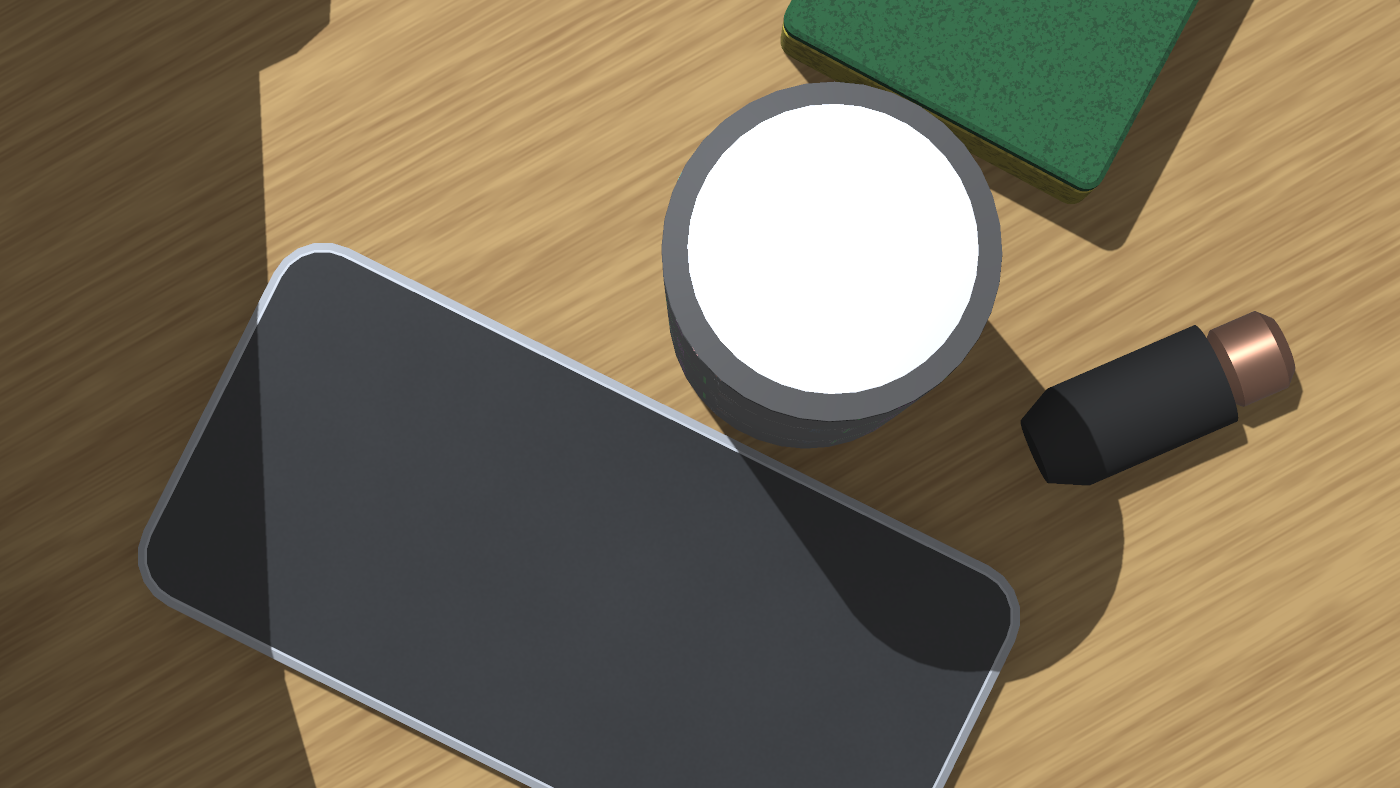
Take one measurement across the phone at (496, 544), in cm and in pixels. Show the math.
Actual span ≈ 15.8 cm
Edge pixels: (208, 402), (950, 770)
Span in pixels = sqrt((950 - 208)^2 + (770 - 402)^2) = 828 px
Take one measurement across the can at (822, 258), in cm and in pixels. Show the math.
Actual span ≈ 5.3 cm
Edge pixels: (727, 118), (918, 398)
Span in pixels = sqrt((918 - 727)^2 + (398 - 118)^2) = 339 px
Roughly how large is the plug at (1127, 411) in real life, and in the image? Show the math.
Actual span ≈ 5.3 cm
Edge pixels: (1031, 453), (1287, 342)
Span in pixels = sqrt((1287 - 1031)^2 + (453 - 342)^2) = 279 px
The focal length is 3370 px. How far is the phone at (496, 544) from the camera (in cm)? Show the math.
Depth = focal length * actual span / span in pixels = 3370 * 15.8 / 828 = 64.3 cm
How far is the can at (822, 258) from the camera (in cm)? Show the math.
Depth = focal length * actual span / span in pixels = 3370 * 5.3 / 339 = 52.7 cm
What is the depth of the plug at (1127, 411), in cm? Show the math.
Depth = focal length * actual span / span in pixels = 3370 * 5.3 / 279 = 64.0 cm
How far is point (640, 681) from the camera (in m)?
0.643
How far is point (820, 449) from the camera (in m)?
0.653
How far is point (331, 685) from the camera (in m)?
0.644
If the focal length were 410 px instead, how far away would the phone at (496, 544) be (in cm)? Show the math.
Depth = focal length * actual span / span in pixels = 410 * 15.8 / 828 = 7.8 cm
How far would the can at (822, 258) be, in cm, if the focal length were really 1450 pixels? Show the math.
Depth = focal length * actual span / span in pixels = 1450 * 5.3 / 339 = 22.7 cm
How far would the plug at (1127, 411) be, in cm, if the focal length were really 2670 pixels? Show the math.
Depth = focal length * actual span / span in pixels = 2670 * 5.3 / 279 = 50.7 cm
